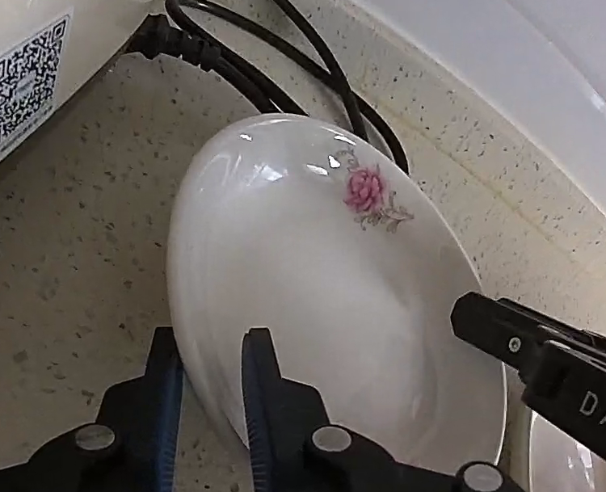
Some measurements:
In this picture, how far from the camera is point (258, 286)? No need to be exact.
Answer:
15 cm.
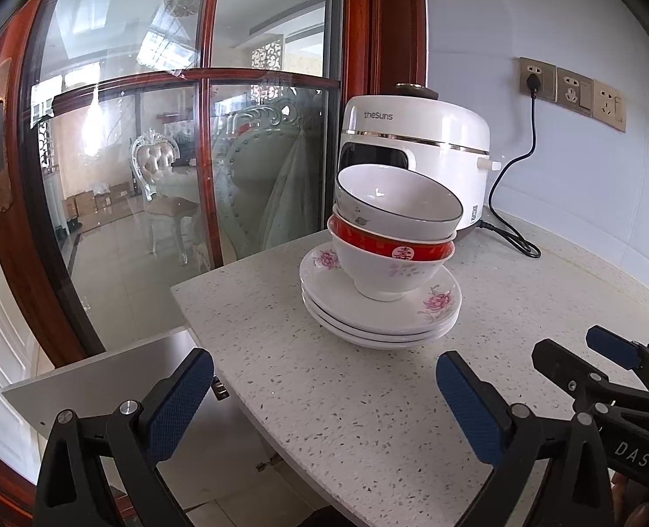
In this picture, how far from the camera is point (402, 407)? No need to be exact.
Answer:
17 cm.
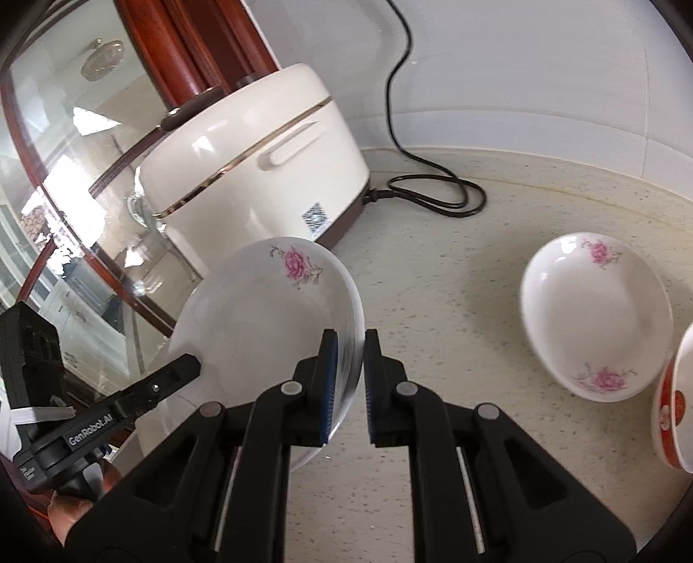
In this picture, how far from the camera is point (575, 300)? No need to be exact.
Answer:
16 cm.
